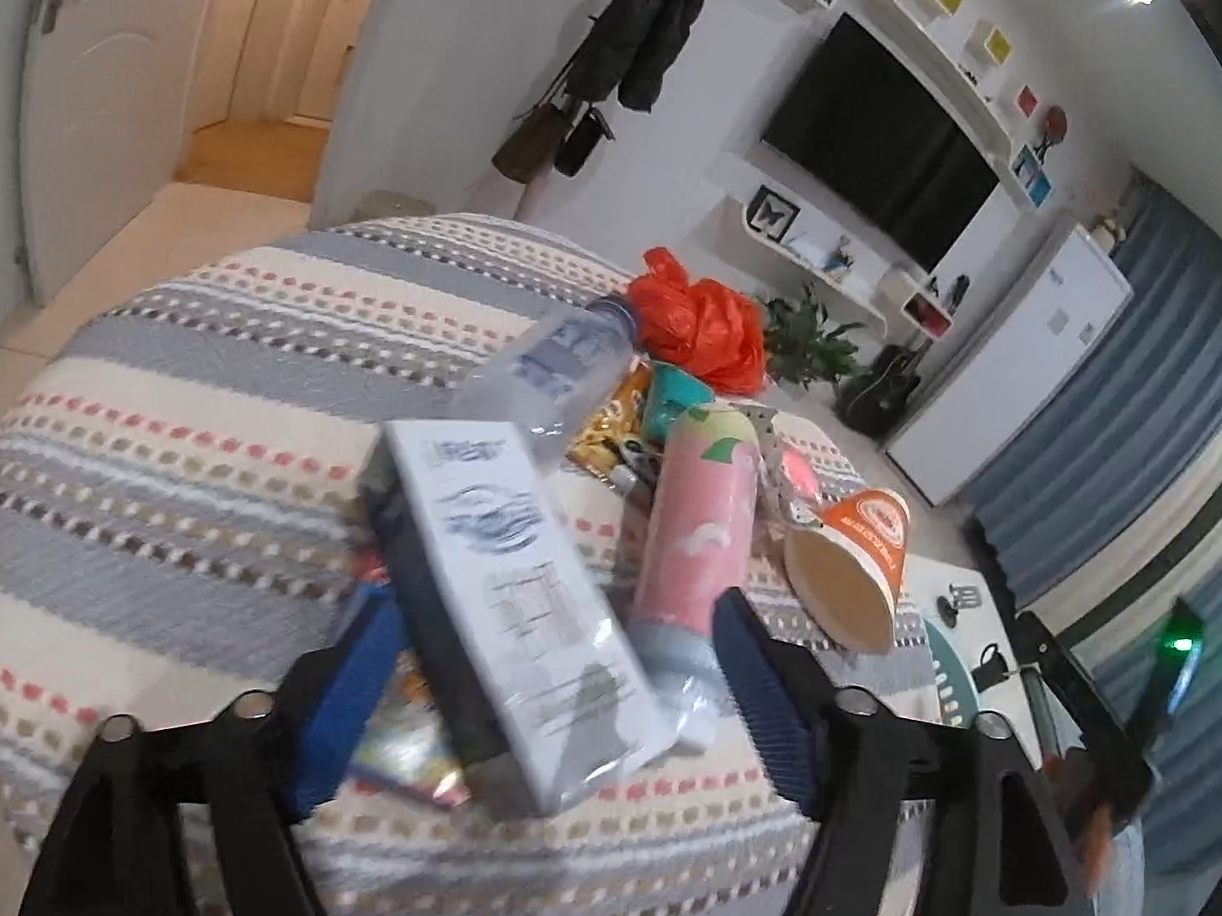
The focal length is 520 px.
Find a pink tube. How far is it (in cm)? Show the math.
Pixel: (697, 534)
Edges: (641, 562), (746, 582)
Size in the image = sqrt((746 - 641)^2 + (582 - 562)^2) = 107 px
True size: about 4.5 cm
Depth = focal length * true size / size in the image = 520 * 4.5 / 107 = 21.9 cm
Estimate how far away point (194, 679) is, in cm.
13.1
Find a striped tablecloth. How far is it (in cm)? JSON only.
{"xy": [205, 433], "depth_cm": 18.5}
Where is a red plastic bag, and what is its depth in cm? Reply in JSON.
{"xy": [697, 323], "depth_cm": 35.0}
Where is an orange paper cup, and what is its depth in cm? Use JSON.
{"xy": [861, 551], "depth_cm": 25.6}
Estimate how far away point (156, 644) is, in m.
0.131
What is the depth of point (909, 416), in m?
2.299
